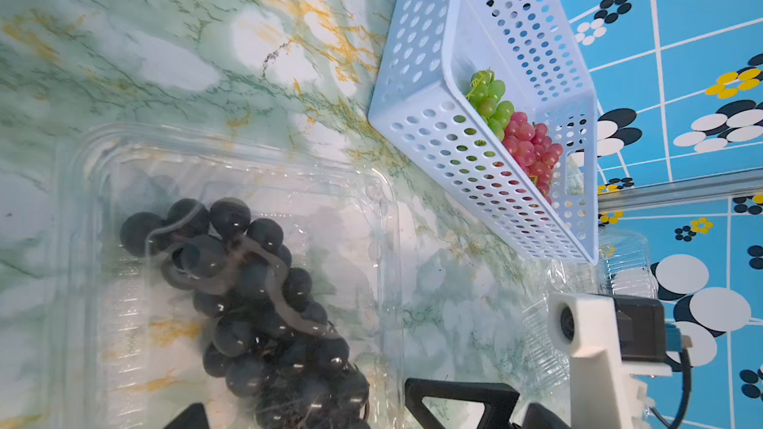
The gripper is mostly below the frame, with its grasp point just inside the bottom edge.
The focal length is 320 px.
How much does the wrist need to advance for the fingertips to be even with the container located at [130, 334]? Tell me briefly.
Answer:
Looks like 5 cm.
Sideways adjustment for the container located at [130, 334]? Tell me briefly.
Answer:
My estimate is 10 cm to the left.
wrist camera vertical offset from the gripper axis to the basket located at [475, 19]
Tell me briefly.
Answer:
It's 13 cm up.
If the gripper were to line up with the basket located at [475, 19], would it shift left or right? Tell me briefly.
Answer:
Right, that's it.
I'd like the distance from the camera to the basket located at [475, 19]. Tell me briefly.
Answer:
Around 39 cm.
